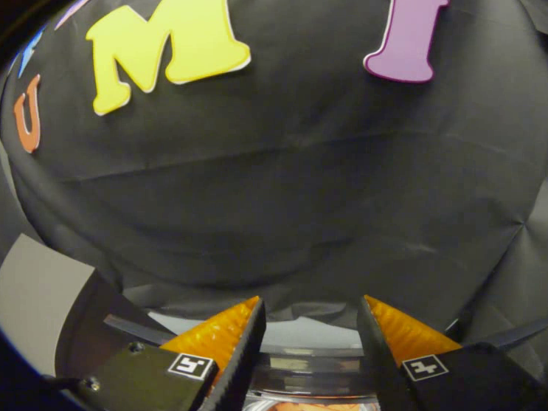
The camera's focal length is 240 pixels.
the spot at column 361, row 102 distance to camera: 33.8 cm
depth to the spot at column 377, row 177: 42.4 cm
the spot at column 215, row 224 depth: 53.8 cm
distant one of the spot at column 496, row 153, the spot at column 337, row 254: The spot at column 337, row 254
camera-to-spot at column 375, row 111 distance: 34.4 cm
